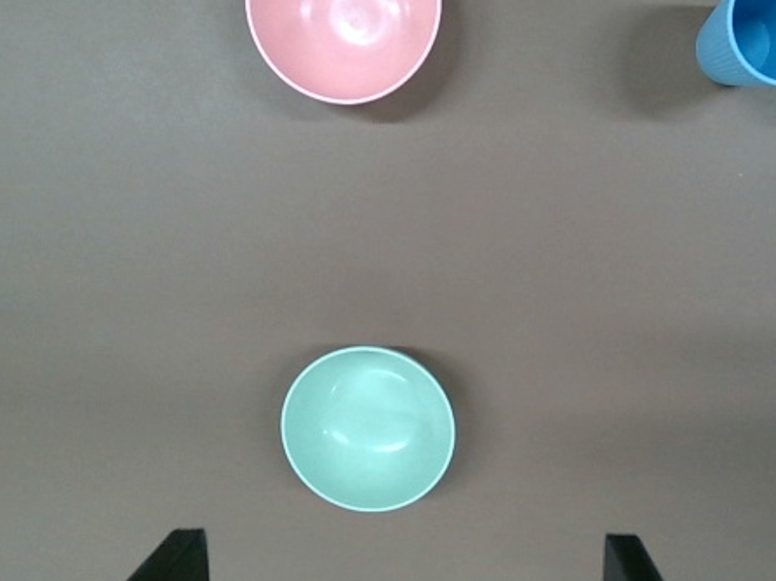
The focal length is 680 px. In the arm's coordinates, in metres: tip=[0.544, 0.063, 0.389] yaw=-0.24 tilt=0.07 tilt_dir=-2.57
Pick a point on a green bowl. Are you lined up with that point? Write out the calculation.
Green bowl: at (369, 427)
Where the gripper would land: (461, 297)
Error right in the picture ~ -0.078 m
Error up in the picture ~ -0.109 m
Picture right, in the arm's axes = (cos(yaw), sin(yaw)) = (cos(-0.24), sin(-0.24)) = (0.971, -0.238)
Picture up, in the arm's axes = (-sin(yaw), cos(yaw)) = (0.238, 0.971)
Move = error right * picture right + error up * picture up = -0.078 * (0.971, -0.238) + (-0.109) * (0.238, 0.971) = (-0.102, -0.087) m
New position = tip + move = (0.544, 0.063) + (-0.102, -0.087) = (0.442, -0.024) m
Distance to move = sqrt((-0.102)**2 + (-0.087)**2) = 0.134 m
Lined up (within 0.02 m)? 0.134 >= 0.02, so no
